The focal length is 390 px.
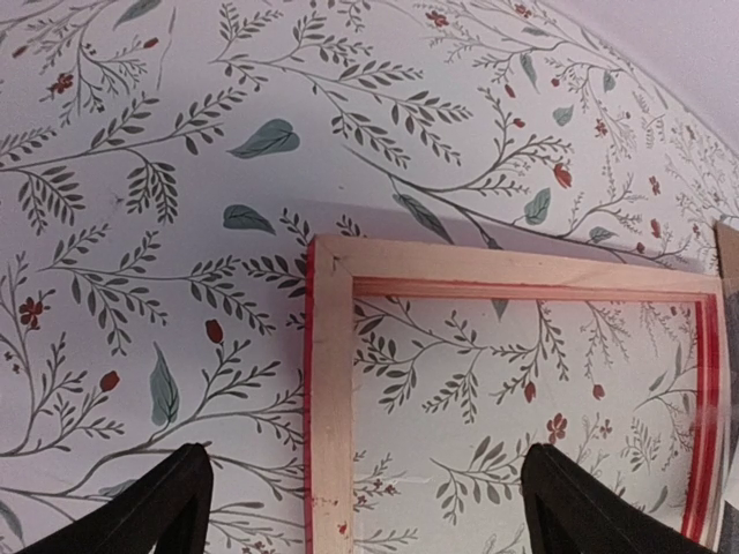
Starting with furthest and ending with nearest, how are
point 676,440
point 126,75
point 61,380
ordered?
1. point 676,440
2. point 126,75
3. point 61,380

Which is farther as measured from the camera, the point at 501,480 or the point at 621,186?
the point at 621,186

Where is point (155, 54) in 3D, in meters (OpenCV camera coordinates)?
(-0.106, -0.109, 0.158)

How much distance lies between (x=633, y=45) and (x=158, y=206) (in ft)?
1.413

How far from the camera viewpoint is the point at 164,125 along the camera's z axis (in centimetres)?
15.5

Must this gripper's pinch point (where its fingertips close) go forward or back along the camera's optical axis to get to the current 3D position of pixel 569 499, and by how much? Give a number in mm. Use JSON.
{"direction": "back", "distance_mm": 26}

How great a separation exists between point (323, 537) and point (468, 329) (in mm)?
112

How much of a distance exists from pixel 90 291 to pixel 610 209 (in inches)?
11.71

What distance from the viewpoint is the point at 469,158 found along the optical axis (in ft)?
0.650

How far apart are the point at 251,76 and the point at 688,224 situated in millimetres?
356

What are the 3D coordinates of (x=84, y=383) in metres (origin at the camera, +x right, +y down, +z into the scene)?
(-0.115, 0.046, 0.128)

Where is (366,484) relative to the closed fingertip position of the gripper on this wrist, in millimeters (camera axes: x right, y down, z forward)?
(0, 41, 61)

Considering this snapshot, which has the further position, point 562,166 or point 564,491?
point 562,166

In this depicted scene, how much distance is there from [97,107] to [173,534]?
179 mm

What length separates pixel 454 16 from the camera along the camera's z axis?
0.719 ft

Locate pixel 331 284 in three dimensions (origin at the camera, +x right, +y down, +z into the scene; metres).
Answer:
(-0.013, 0.005, 0.145)

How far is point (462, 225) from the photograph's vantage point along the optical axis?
18.9cm

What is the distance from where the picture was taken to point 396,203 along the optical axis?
18.1 cm

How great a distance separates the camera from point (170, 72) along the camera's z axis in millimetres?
160

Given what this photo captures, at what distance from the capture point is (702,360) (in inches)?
9.43

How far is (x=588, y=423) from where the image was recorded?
0.194 m

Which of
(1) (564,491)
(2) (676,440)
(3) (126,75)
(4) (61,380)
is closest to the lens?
(1) (564,491)

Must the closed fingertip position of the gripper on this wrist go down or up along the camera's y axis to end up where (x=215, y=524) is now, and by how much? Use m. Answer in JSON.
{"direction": "down", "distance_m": 0.054}

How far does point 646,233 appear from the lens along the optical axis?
0.781 ft

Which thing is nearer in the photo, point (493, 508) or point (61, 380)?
point (61, 380)

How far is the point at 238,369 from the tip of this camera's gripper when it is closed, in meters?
0.076

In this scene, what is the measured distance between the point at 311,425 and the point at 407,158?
0.129 meters
